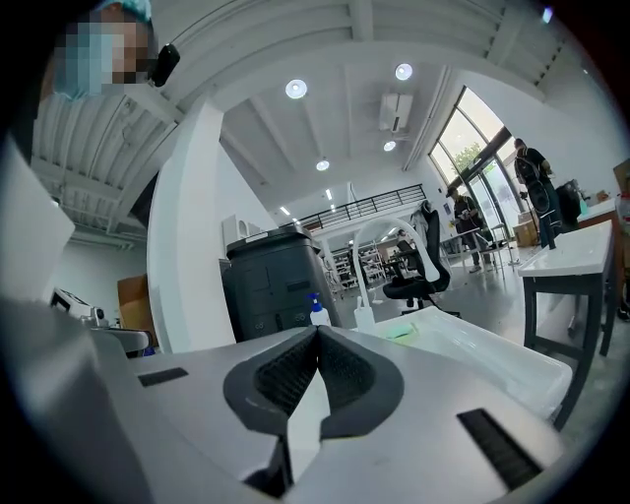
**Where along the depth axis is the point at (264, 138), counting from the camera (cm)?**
Its depth is about 380.0 centimetres.

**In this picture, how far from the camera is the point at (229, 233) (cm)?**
The depth is 192.0 centimetres.

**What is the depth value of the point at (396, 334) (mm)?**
Estimated at 384 millimetres.

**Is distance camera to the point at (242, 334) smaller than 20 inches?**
Nope.

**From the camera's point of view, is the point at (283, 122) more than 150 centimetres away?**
Yep.

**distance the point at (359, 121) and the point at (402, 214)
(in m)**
Straight line: 3.891 metres.

